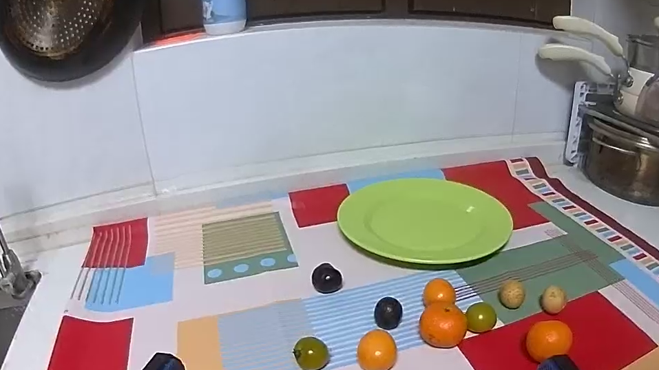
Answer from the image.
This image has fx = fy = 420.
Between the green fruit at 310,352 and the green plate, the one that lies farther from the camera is the green plate.
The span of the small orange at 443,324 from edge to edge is 4.0 cm.
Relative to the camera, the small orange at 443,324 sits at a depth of 34.0 cm.
